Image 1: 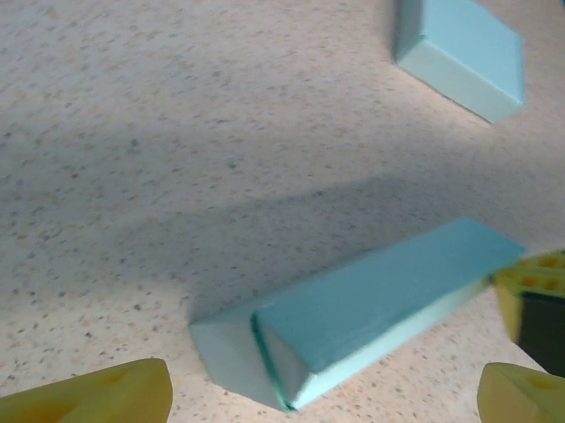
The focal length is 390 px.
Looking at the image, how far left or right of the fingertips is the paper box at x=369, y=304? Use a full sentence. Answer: Taken left-right from the claw, the paper box at x=369, y=304 is located 19 millimetres to the right.
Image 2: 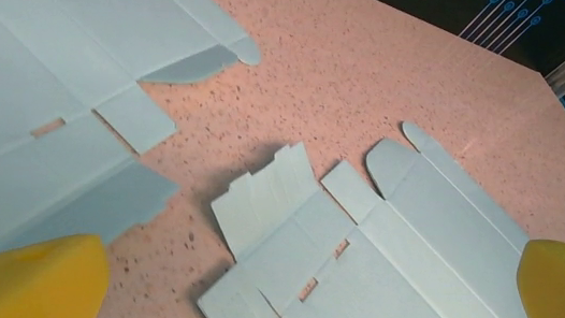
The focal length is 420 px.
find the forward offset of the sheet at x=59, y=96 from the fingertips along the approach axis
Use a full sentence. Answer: Projected onto the approach axis, the distance from the fingertips to the sheet at x=59, y=96 comes to 171 millimetres.
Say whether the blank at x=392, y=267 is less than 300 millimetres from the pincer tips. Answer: Yes
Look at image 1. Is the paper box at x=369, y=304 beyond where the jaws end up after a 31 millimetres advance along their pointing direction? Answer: Yes
